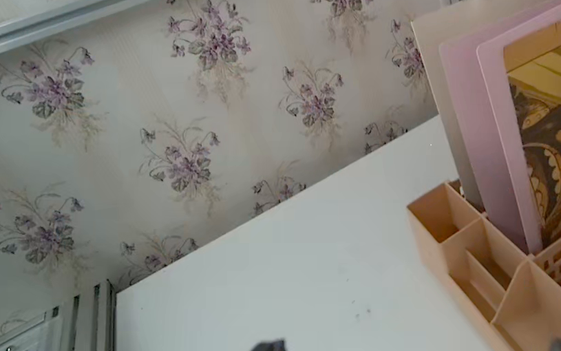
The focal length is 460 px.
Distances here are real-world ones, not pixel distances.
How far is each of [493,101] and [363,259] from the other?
1.107 feet

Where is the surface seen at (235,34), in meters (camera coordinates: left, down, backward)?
(0.067, -0.215, -0.774)

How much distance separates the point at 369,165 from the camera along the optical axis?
2.770 feet

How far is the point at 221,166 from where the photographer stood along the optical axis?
2.852 ft

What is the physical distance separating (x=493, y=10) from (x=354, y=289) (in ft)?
1.270

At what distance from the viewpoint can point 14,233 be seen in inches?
32.48

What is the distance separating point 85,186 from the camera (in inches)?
32.30

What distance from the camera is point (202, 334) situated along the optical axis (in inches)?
27.95

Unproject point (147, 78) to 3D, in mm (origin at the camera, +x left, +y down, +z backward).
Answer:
(190, -143, -771)

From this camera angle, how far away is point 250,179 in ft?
2.939

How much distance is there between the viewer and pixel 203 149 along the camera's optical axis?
84.6 centimetres

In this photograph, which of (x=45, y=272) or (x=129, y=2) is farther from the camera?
(x=45, y=272)

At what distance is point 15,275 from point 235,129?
14.50 inches

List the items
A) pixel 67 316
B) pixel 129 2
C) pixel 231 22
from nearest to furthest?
pixel 129 2, pixel 231 22, pixel 67 316

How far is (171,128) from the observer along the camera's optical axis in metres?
0.817

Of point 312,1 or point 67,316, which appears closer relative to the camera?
point 312,1

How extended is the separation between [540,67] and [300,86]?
1.610 feet

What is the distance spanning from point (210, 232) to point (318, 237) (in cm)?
23.9

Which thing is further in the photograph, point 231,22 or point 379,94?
point 379,94

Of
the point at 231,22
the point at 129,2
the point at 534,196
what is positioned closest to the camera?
the point at 534,196

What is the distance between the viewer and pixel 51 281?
2.868 feet

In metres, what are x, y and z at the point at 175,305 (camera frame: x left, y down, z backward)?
(0.138, 0.170, -0.774)

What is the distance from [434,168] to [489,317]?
0.306 m
